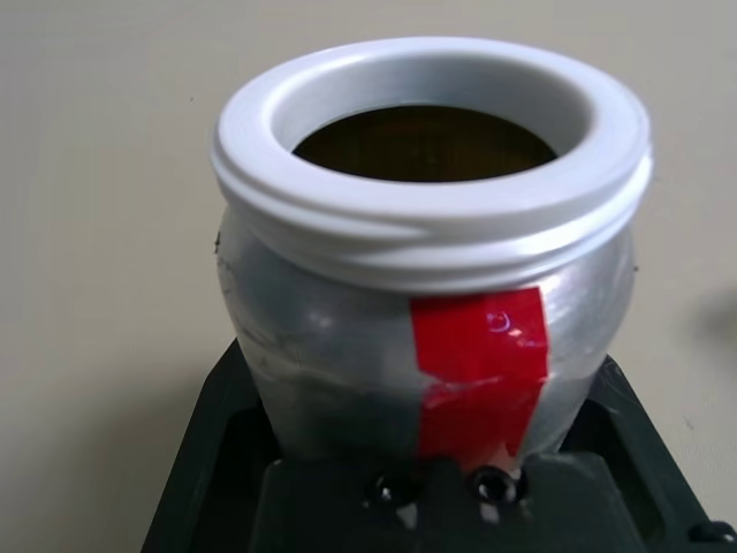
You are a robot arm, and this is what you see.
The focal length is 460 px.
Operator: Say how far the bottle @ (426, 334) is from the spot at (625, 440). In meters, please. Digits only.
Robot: 0.040
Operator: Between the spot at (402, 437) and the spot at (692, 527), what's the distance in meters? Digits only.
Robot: 0.040
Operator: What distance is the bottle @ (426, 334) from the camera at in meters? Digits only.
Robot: 0.058
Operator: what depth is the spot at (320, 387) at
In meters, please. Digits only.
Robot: 0.063
